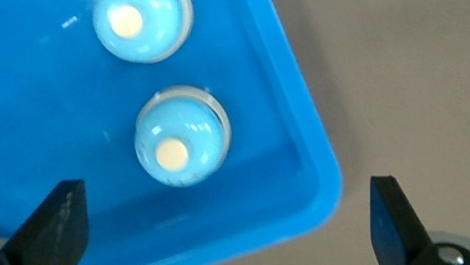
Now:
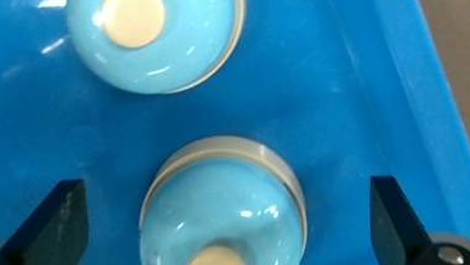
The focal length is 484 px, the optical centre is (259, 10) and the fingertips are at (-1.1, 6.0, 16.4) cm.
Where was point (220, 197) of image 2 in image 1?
[175, 115]
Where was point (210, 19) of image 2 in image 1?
[168, 21]
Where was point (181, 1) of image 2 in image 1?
[151, 13]
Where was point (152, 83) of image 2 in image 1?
[140, 56]
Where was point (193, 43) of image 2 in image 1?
[160, 34]
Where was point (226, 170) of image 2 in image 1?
[179, 103]
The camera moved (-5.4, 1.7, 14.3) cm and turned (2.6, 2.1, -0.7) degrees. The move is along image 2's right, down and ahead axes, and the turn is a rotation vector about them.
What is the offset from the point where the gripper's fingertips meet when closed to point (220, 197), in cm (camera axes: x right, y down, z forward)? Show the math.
Same point in image 1: (175, 115)
Lens distortion: small
Corrected for the turn = (175, 115) rotated by (-2.6, -2.1, 0.7) degrees = (154, 138)
Disparity in x = 154 - 220 = -66 px
Pixels from centre = 154 - 259 = -105 px
Depth = (focal length * move right - pixels from centre * move ahead) / disparity = (484 * (-5.4) - (-105) * 14.3) / (-66) = (-2613.6 - (-1501.5)) / (-66) = -1112.1 / (-66) = 16.8 cm
Right of the camera = (x - centre x) * depth / focal length = (220 - 259) * 16.8 / 484 = -1.4 cm
Down from the camera = (y - centre y) * depth / focal length = (197 - 10) * 16.8 / 484 = 6.5 cm
Offset = (right, down, depth) - fingertips = (-1.4, 6.5, 16.8) - (-1.1, 6.0, 16.4) = (-0.3, 0.5, 0.4) cm
Between the fingers? yes
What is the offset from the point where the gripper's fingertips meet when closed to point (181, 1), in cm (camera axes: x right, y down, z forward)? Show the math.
Same point in image 1: (151, 13)
Lens distortion: small
Corrected for the turn = (151, 13) rotated by (-2.6, -2.1, 0.7) degrees = (132, 34)
Disparity in x = 132 - 181 = -49 px
Pixels from centre = 132 - 259 = -127 px
Depth = (focal length * move right - pixels from centre * move ahead) / disparity = (484 * (-5.4) - (-127) * 14.3) / (-49) = (-2613.6 - (-1816.1)) / (-49) = -797.5 / (-49) = 16.3 cm
Right of the camera = (x - centre x) * depth / focal length = (181 - 259) * 16.3 / 484 = -2.6 cm
Down from the camera = (y - centre y) * depth / focal length = (1 - 10) * 16.3 / 484 = -0.3 cm
Offset = (right, down, depth) - fingertips = (-2.6, -0.3, 16.3) - (-1.1, 6.0, 16.4) = (-1.5, -6.3, -0.1) cm
Between the fingers? no
